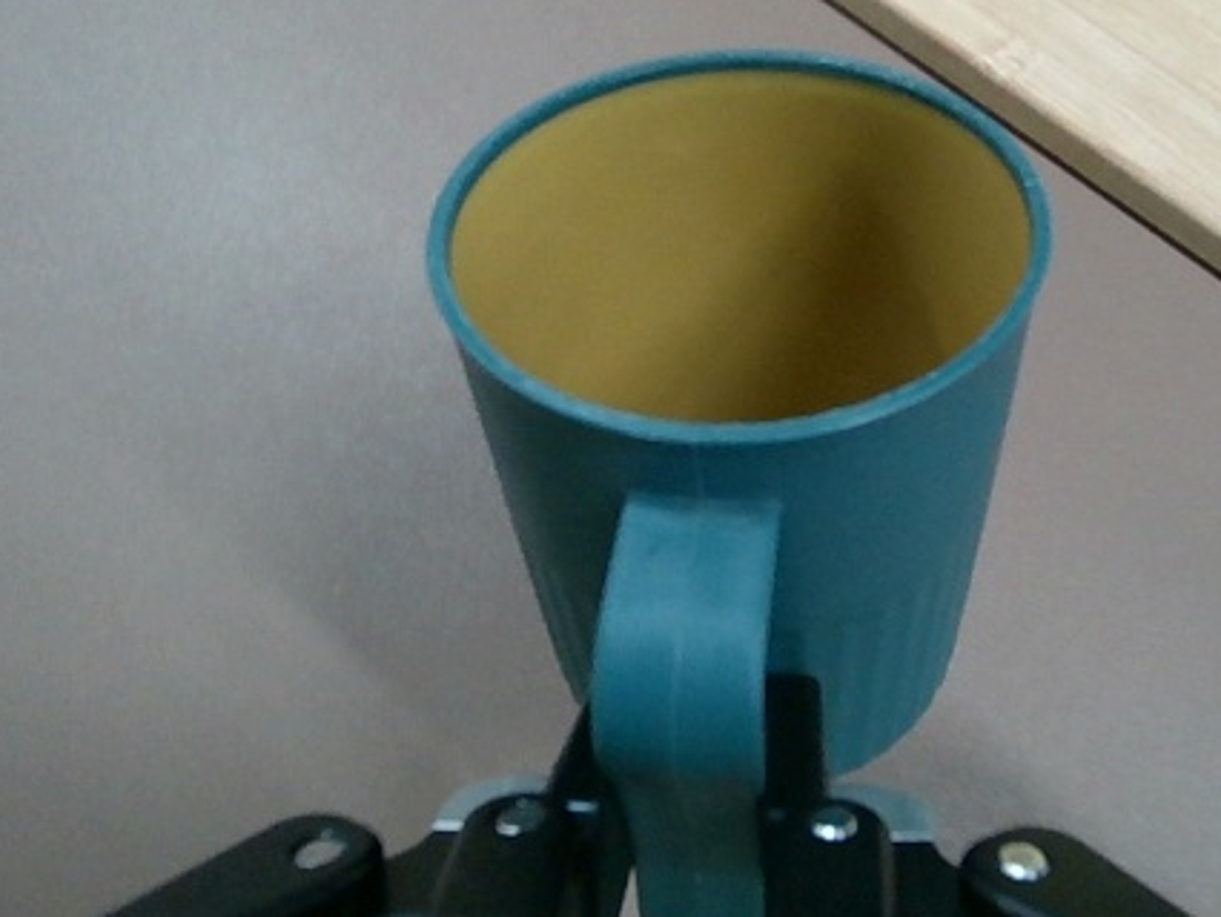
Query: The cup — real length?
Result: ~4.5 inches
